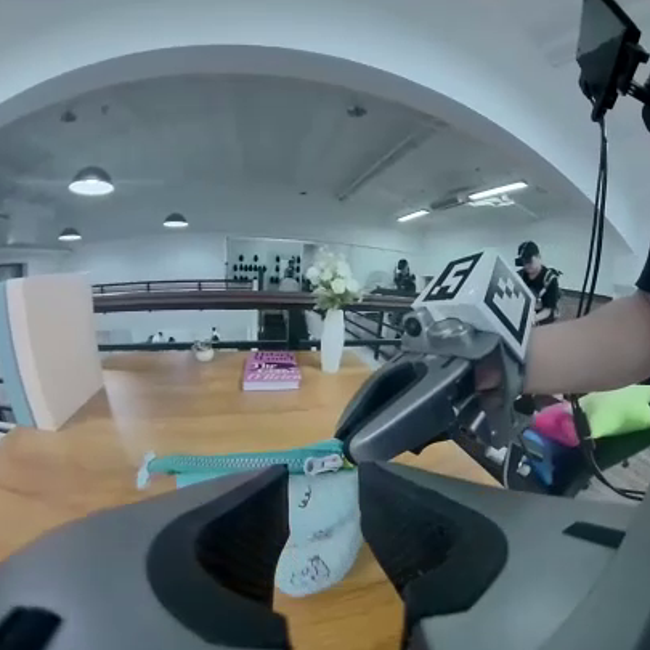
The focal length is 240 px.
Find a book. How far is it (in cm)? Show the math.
Location: (270, 368)
Opposite edges: (244, 371), (300, 371)
Apparent span = 300 − 244 = 56 px
Actual span ≈ 16.5 cm
Distance from the camera = focal length × actual span / apparent span = 240 × 16.5 / 56 = 70.7 cm
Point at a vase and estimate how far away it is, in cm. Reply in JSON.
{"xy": [334, 334], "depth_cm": 77.5}
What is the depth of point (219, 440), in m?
0.435
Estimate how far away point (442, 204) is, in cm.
427.2
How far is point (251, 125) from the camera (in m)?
2.889
